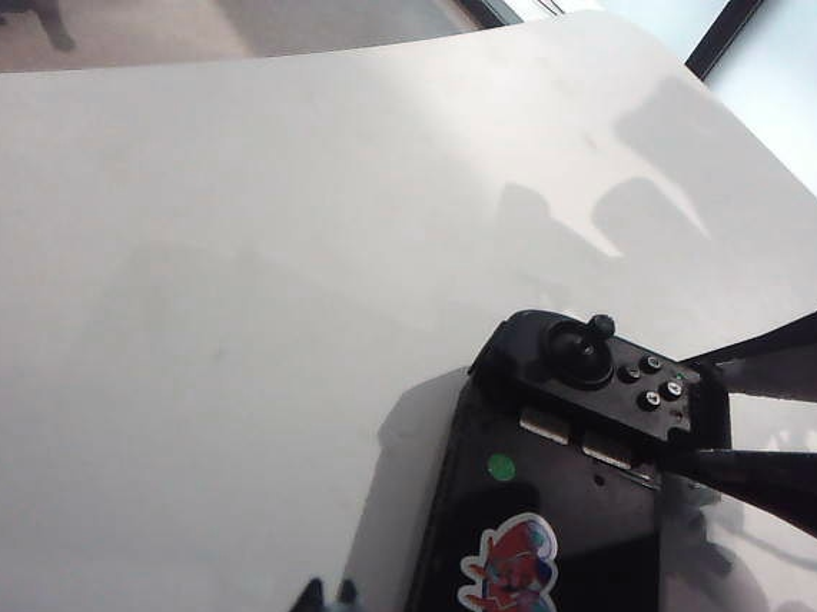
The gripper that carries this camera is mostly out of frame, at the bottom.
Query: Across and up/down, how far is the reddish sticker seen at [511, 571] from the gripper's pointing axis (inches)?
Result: 1.9 inches right, 3.6 inches down
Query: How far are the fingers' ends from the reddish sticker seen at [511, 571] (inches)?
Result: 5.3 inches
